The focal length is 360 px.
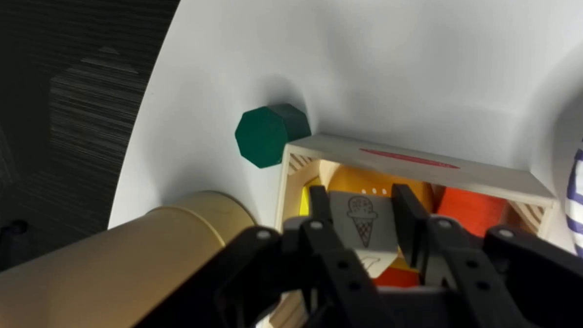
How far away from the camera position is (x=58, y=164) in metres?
1.55

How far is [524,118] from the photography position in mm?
202

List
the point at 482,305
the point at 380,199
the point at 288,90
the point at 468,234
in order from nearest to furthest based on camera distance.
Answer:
the point at 482,305, the point at 468,234, the point at 380,199, the point at 288,90

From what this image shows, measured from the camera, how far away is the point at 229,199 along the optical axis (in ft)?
0.91

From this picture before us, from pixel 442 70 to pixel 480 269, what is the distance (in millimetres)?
150

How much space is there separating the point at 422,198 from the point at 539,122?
0.259 ft

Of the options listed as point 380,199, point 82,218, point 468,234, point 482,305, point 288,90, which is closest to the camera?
point 482,305

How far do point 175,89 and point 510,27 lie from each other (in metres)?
0.23

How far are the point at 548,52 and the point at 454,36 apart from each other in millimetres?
48

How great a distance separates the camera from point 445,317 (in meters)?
0.09

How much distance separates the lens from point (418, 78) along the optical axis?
21.9 centimetres

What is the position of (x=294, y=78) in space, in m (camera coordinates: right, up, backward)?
(0.002, 0.059, -0.248)

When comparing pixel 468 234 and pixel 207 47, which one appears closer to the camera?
pixel 468 234

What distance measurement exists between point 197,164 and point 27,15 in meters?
1.61

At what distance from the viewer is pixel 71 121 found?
146.6 centimetres

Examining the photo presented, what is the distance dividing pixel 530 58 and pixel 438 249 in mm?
150

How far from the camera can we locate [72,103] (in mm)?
1443

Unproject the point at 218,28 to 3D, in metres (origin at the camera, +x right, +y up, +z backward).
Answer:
(-0.053, 0.098, -0.262)

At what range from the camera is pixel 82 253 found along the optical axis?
0.17 m

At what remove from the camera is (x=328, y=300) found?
0.283 feet

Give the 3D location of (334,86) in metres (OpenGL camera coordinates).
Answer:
(0.028, 0.051, -0.239)

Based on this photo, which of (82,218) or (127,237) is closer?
(127,237)

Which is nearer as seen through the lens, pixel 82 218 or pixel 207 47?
pixel 207 47
